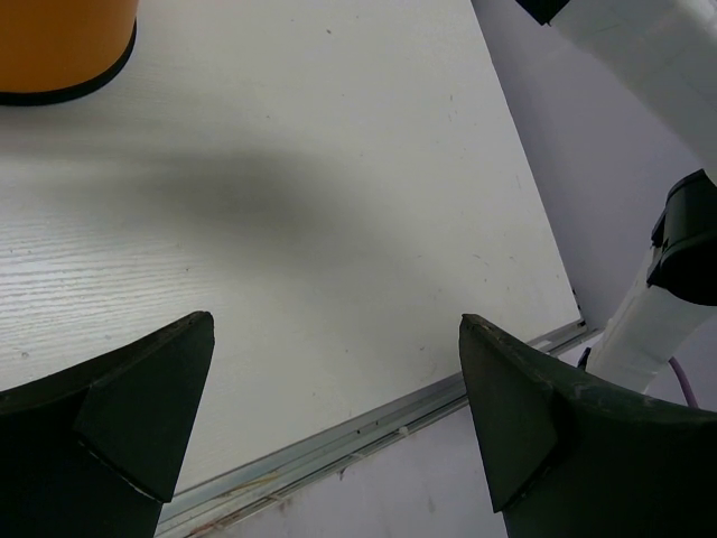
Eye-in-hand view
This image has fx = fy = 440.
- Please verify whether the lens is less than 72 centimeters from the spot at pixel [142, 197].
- yep
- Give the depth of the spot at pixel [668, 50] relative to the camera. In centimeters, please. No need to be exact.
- approx. 25 centimeters
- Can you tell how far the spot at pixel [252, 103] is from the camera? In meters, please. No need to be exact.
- approx. 0.49 meters
